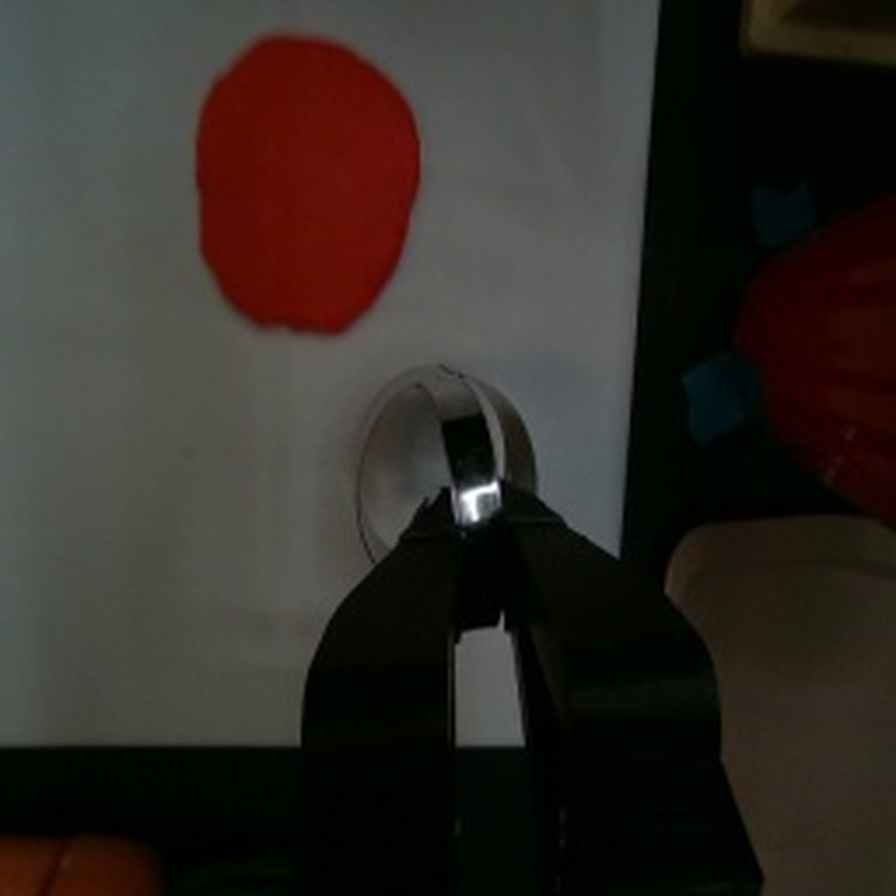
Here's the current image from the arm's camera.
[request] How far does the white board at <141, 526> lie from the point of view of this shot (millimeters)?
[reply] The depth is 210 mm.
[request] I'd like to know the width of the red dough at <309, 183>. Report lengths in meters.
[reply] Around 0.080 m, I'd say.
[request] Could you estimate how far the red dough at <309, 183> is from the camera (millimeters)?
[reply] The red dough at <309, 183> sits about 199 mm away.
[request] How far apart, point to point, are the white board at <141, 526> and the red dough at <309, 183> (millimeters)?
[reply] Just about 118 mm.
